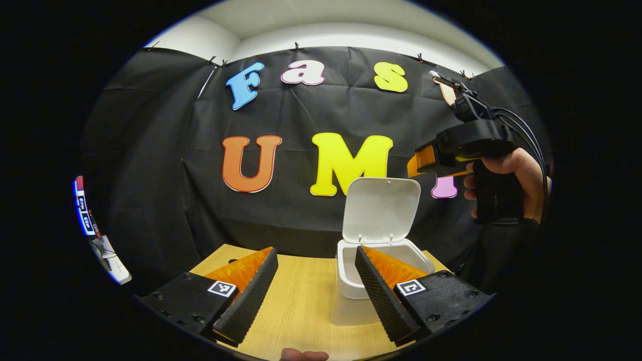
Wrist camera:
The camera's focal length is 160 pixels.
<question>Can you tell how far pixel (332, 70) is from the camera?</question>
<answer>Pixel (332, 70) sits about 62.5 cm away.</answer>
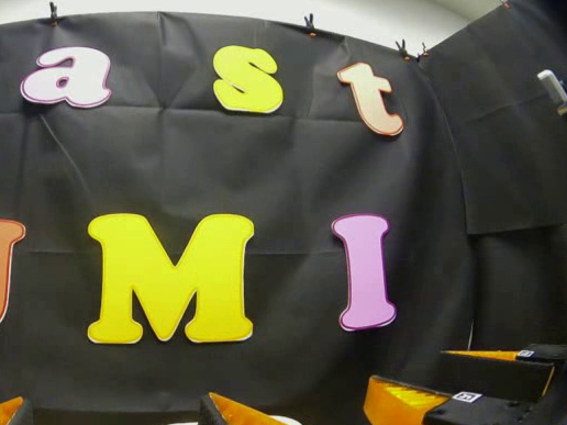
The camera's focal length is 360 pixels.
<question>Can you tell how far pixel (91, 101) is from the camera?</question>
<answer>Pixel (91, 101) sits about 64.6 cm away.</answer>
